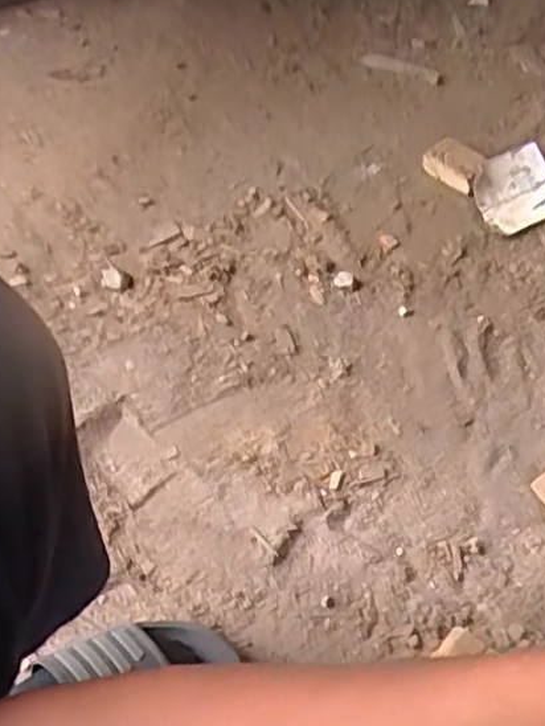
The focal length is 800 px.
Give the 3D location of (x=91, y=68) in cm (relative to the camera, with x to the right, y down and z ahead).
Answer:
(-22.7, -36.8, 104.0)

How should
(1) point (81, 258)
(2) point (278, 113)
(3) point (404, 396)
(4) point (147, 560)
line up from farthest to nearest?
(2) point (278, 113)
(1) point (81, 258)
(3) point (404, 396)
(4) point (147, 560)

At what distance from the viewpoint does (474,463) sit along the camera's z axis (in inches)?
30.04

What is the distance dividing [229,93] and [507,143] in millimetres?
352

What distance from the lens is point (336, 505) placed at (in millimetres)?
717

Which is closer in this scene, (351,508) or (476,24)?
(351,508)

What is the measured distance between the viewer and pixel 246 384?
0.793m

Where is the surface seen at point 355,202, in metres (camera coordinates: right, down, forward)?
(0.095, -0.182, 0.941)

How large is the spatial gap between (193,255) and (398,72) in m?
0.383

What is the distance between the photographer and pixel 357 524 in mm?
708

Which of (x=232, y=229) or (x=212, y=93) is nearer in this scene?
(x=232, y=229)

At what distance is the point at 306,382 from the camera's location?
80.1cm

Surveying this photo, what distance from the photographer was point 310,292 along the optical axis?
33.94 inches

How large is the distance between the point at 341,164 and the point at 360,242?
121mm

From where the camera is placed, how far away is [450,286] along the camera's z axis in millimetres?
888

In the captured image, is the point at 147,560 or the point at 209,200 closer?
the point at 147,560

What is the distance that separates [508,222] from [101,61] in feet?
1.819

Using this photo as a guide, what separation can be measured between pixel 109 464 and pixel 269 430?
0.505 feet

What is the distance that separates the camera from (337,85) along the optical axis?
3.445 feet

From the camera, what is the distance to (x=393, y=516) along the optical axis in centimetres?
71.8

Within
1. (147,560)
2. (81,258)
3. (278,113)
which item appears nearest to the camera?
(147,560)

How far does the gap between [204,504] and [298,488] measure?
0.087 meters

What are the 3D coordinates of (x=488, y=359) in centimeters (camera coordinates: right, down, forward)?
(22.3, -0.3, 83.2)
